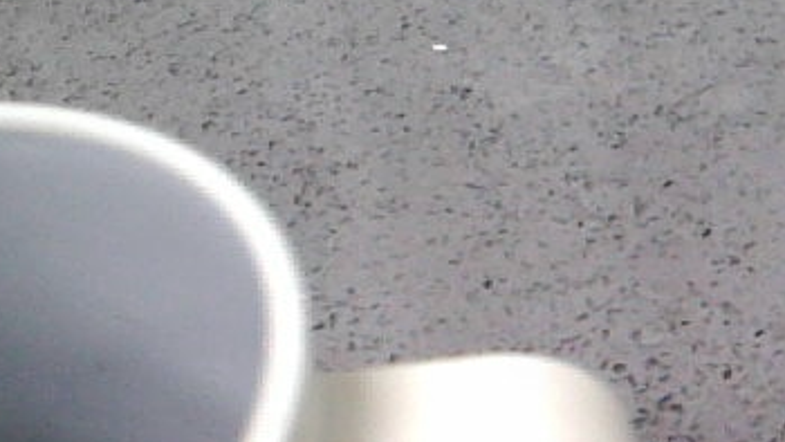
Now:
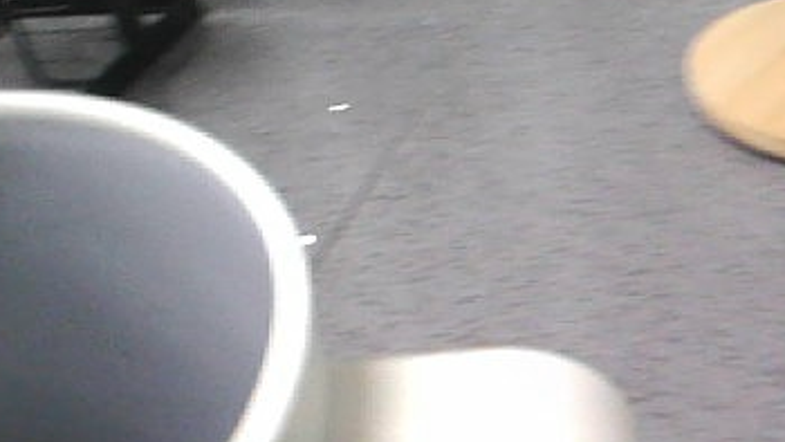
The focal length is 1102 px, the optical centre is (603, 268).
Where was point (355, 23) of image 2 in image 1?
out of view
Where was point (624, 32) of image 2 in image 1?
out of view
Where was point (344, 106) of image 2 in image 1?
out of view
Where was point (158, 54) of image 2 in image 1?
out of view
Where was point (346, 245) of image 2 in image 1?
out of view
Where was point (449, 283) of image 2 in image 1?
out of view
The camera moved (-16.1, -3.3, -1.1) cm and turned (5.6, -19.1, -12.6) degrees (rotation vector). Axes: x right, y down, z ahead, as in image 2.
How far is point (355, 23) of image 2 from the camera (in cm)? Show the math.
Match in image 1: out of view, so can't triangulate
Depth ≈ 52.7 cm
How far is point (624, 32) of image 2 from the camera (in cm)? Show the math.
Match in image 1: out of view, so can't triangulate
Depth ≈ 49.2 cm
